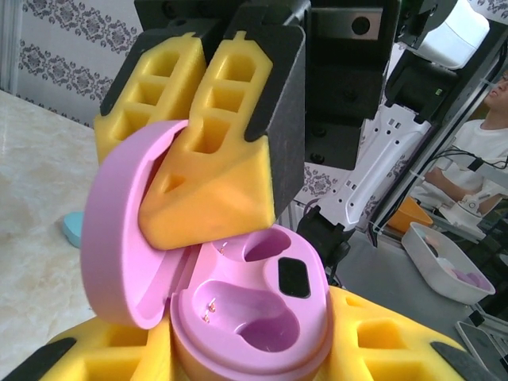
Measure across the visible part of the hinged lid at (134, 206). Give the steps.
Actual span ≈ 4.1 cm
Edge pixels: (130, 136), (141, 327)
Span in pixels = √((141 - 130)² + (327 - 136)²) = 191 px
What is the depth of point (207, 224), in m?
0.09
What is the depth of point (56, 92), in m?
0.78
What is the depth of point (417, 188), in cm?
143.8
